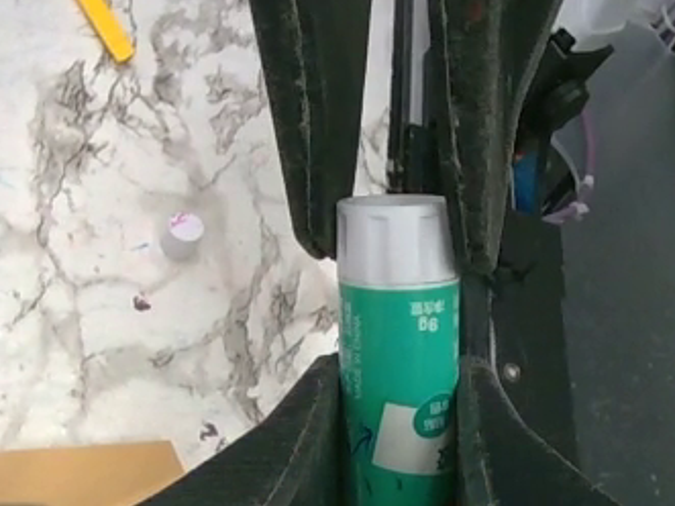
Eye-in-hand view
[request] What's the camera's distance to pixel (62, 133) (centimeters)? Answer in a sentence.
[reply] The camera is separated from pixel (62, 133) by 48.7 cm.
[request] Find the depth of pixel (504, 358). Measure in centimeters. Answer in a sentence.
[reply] The z-distance from the camera to pixel (504, 358) is 51.4 cm.
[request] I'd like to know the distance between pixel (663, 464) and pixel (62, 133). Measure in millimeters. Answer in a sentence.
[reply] The distance from pixel (663, 464) to pixel (62, 133) is 436 mm.
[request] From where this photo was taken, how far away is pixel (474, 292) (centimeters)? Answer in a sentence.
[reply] Pixel (474, 292) is at a depth of 53.3 cm.
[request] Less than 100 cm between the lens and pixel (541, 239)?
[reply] Yes
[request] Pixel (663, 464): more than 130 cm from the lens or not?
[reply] No
